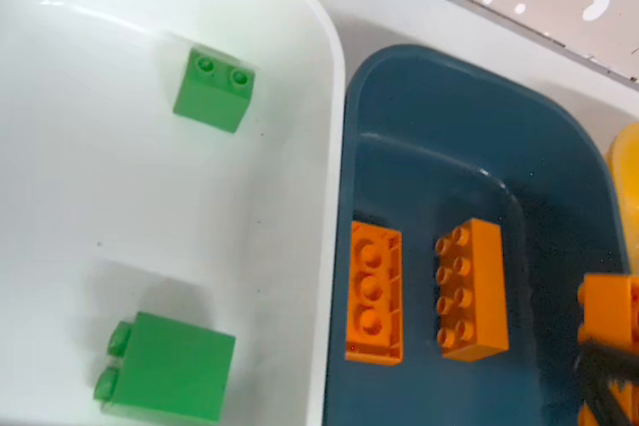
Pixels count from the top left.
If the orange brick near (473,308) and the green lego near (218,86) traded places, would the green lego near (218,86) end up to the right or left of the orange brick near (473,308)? right
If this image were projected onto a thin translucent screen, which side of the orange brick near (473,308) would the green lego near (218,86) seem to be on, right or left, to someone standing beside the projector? left
